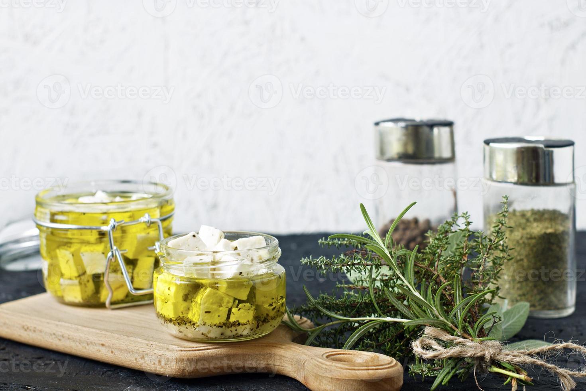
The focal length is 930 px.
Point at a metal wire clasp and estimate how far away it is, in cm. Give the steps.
Pixel: (121, 261)
Endpoints: (118, 307), (144, 213)
Span in the image = √((144 − 118)² + (307 − 213)²) = 98 px
True span ≈ 6.2 cm
Depth = focal length × true span / span in the image = 930 × 6.2 / 98 = 58.8 cm
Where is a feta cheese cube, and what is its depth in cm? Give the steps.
Pixel: (188, 243)
Endpoints: (169, 243), (204, 243)
Span in the image = 204 − 169 = 35 px
True span ≈ 2.0 cm
Depth = focal length × true span / span in the image = 930 × 2.0 / 35 = 53.1 cm
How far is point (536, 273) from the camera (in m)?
0.61
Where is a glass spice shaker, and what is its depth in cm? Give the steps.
Pixel: (535, 222)
Endpoints: (522, 139), (547, 316)
Span in the image = √((547 − 522)² + (316 − 139)²) = 179 px
True span ≈ 11.8 cm
Depth = focal length × true span / span in the image = 930 × 11.8 / 179 = 61.3 cm
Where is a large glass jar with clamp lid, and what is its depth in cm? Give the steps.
Pixel: (102, 240)
Endpoints: (44, 285), (169, 187)
Span in the image = √((169 − 44)² + (285 − 187)²) = 159 px
True span ≈ 10.2 cm
Depth = focal length × true span / span in the image = 930 × 10.2 / 159 = 59.7 cm
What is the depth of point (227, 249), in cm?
52.3
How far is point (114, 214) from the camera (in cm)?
59.6
